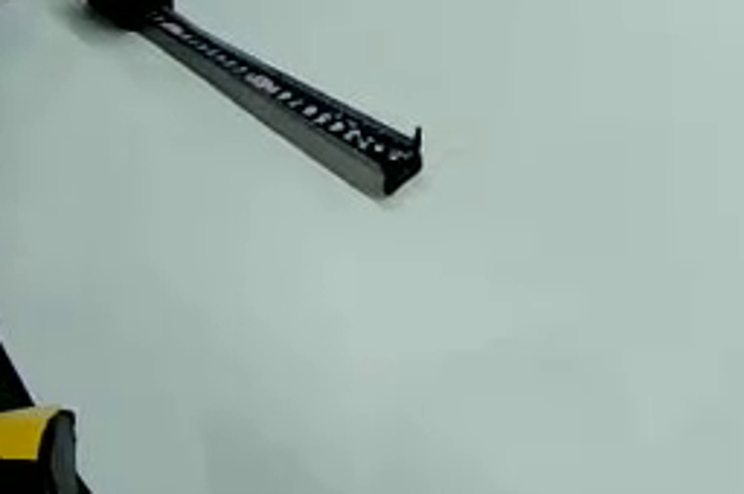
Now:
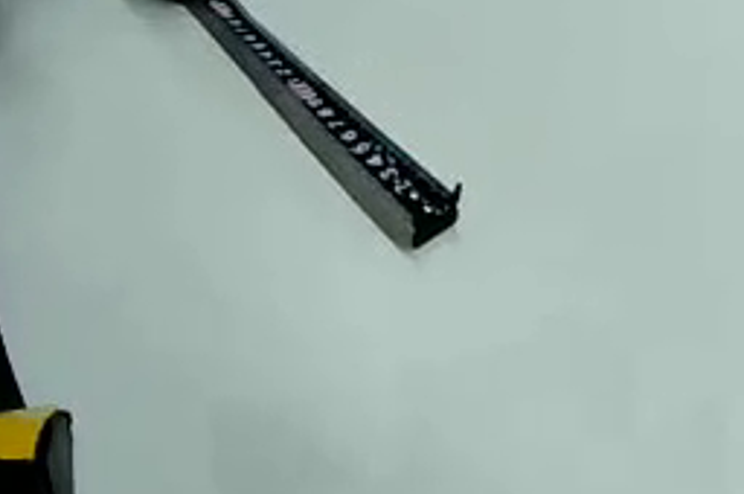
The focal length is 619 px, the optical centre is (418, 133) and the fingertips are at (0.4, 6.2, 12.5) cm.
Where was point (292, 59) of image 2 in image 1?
[245, 58]
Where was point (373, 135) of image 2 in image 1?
[332, 105]
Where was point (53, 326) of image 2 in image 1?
[51, 327]
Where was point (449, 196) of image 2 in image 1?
[411, 142]
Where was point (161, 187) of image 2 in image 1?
[138, 186]
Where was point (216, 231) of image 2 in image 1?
[196, 214]
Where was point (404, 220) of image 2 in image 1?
[372, 172]
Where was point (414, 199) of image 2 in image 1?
[379, 151]
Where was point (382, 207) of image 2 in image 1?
[350, 165]
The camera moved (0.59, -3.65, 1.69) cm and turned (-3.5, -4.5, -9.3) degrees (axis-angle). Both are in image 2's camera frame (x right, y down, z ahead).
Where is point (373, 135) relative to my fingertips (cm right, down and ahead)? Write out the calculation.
Match in image 1: (332, 105)
Lens distortion: small
Corrected for the turn = (332, 105) rotated by (3.5, 4.5, 9.3) degrees = (389, 58)
Shift in y = 58 − 135 = -77 px
Pixels from centre = 58 − 133 = -75 px
Depth = (focal length × move down − pixels from centre × move ahead) ÷ shift = (619 × (-3.65) − (-75) × 1.69) ÷ (-77) = (-2259.35 − (-126.75)) ÷ (-77) = -2132.6 ÷ (-77) = 27.7 cm
Right of the camera = (x − centre x) × depth ÷ focal length = (373 − 418) × 27.7 ÷ 619 = -2.0 cm
Down from the camera = (y − centre y) × depth ÷ focal length = (135 − 133) × 27.7 ÷ 619 = 0.1 cm
Offset = (right, down, depth) − fingertips = (-2.0, 0.1, 27.7) − (0.4, 6.2, 12.5) = (-2.4, -6.1, 15.2) cm
Is that point where the fingertips would close? no
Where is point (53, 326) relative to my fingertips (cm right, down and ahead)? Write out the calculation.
Match in image 1: (51, 327)
Lens distortion: too large to triangulate
Depth ≈ 21.2 cm
Right of the camera ≈ -14.9 cm
Down from the camera ≈ 7.9 cm
Offset = (right, down, depth) − fingertips = (-14.9, 7.9, 21.2) − (0.4, 6.2, 12.5) = (-15.3, 1.7, 8.7) cm
Is that point where the fingertips would close? no
